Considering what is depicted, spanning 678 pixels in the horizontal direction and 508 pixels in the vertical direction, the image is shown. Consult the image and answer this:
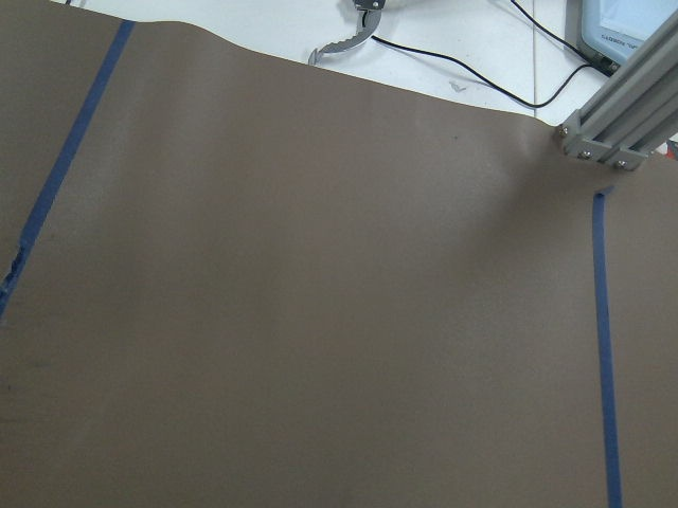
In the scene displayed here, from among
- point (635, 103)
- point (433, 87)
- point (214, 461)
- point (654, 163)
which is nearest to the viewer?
point (214, 461)

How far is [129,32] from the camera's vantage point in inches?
15.07

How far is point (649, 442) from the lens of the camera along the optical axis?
33.3 cm

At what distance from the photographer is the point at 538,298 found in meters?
0.360

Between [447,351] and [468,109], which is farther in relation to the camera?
[468,109]

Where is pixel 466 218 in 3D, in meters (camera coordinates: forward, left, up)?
(0.375, -0.097, 0.029)

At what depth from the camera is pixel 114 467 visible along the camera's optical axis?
0.271 m

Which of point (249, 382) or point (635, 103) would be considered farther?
point (635, 103)

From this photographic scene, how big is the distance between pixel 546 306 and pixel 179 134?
0.294 meters

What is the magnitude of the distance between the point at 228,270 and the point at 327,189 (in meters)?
0.095

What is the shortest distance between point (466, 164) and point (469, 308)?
0.397 feet

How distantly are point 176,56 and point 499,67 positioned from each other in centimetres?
38.8

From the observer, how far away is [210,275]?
322mm

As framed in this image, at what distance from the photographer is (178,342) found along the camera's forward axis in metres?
0.302

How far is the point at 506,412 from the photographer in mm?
323

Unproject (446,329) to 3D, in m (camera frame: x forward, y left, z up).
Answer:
(0.338, -0.073, -0.050)

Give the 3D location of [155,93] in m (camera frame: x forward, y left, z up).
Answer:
(0.367, 0.137, 0.122)

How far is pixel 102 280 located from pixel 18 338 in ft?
0.180

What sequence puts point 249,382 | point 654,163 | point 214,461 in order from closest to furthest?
point 214,461 < point 249,382 < point 654,163

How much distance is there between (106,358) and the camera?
0.291 m

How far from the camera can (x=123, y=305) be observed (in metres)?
0.305

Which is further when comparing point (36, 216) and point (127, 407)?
point (36, 216)

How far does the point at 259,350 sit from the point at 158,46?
0.252 metres
